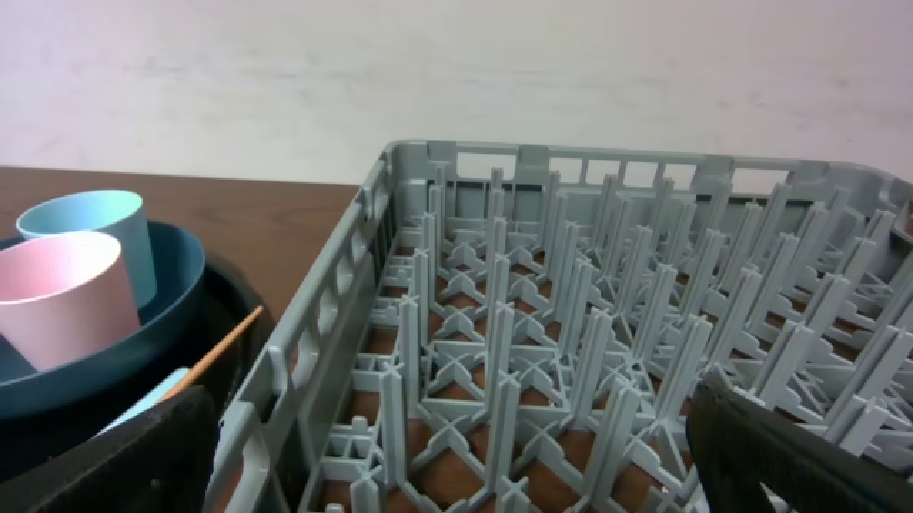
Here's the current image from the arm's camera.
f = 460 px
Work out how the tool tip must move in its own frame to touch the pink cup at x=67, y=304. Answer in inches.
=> Shift 8.4 in left, 2.3 in down and 5.7 in forward.
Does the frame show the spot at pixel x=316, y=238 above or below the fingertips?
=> The spot at pixel x=316, y=238 appears above the fingertips in the frame.
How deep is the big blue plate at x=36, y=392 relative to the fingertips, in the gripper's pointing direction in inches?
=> 5.1 in or so.
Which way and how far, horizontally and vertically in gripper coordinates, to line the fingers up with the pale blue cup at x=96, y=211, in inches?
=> It's 11.0 in left and 1.8 in down.
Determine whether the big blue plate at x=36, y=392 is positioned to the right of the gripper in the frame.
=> No
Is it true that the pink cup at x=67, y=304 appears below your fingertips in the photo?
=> No.
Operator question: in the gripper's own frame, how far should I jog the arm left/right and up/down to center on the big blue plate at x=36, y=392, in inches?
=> You'd move 9.2 in left and 4.2 in down.
